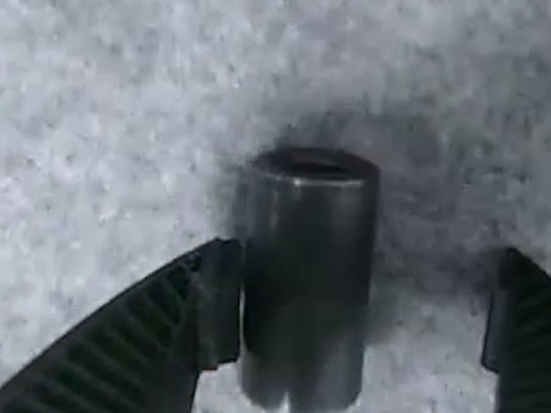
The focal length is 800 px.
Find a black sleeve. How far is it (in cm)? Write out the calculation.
Position in the image: (305, 274)
Opposite edges: (288, 403), (312, 147)
Apparent span = √((312 - 288)² + (403 - 147)²) = 257 px
Real span ≈ 3.6 cm
Distance = focal length · real span / apparent span = 800 · 3.6 / 257 = 11.2 cm
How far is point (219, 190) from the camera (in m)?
0.122
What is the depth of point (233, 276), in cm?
11.2
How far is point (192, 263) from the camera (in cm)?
11.4
